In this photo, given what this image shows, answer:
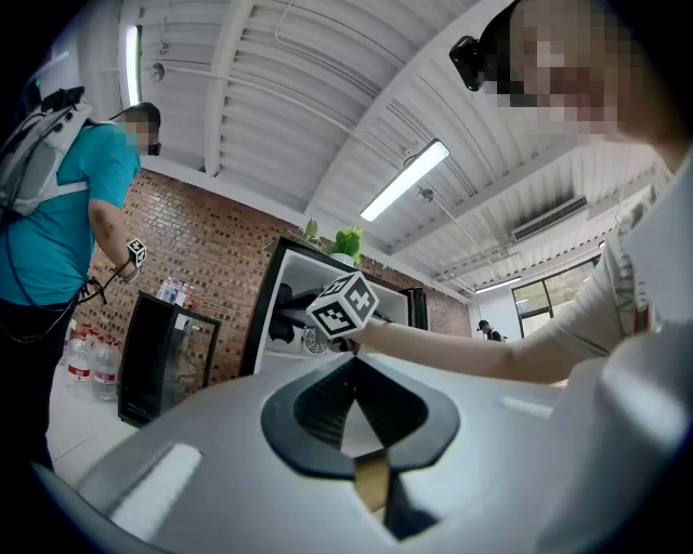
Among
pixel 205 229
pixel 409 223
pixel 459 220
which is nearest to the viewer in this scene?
pixel 205 229

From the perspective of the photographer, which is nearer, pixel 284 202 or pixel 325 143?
pixel 325 143

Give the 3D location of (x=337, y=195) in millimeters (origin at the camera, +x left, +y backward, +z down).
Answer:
(153, -2222, -1104)

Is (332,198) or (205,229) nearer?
(205,229)

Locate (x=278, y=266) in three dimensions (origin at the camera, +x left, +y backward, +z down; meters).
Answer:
(0.129, -0.293, -0.011)

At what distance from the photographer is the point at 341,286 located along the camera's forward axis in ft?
0.79

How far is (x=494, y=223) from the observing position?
218.8 cm

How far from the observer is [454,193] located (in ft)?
6.27

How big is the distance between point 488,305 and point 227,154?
20.171ft

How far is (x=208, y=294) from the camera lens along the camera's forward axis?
139.5 centimetres

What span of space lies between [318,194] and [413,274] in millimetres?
2434

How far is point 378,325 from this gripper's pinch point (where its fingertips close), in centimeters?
16.1

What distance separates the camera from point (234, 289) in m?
1.57

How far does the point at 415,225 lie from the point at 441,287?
203.4cm

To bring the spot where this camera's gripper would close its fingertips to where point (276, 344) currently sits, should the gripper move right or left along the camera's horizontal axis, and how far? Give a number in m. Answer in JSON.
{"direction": "left", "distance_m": 0.207}

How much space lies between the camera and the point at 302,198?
2279mm

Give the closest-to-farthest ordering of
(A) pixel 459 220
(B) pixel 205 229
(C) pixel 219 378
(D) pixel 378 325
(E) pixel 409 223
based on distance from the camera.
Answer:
(D) pixel 378 325, (C) pixel 219 378, (B) pixel 205 229, (A) pixel 459 220, (E) pixel 409 223

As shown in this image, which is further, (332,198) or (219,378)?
(332,198)

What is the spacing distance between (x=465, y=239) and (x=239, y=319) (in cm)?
367.4

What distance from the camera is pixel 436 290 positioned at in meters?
3.70

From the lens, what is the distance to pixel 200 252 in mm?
1461

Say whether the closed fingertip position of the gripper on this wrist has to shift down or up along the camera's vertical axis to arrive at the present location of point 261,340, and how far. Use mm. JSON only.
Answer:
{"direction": "down", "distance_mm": 55}

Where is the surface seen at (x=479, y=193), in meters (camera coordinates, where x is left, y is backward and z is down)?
(-1.788, -1.771, -1.087)

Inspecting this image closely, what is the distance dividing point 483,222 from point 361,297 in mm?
3104

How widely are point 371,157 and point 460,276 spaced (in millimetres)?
3344

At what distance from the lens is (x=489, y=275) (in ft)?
11.29

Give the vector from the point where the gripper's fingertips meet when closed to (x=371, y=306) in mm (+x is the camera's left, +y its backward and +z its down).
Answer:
(-29, -144, 0)
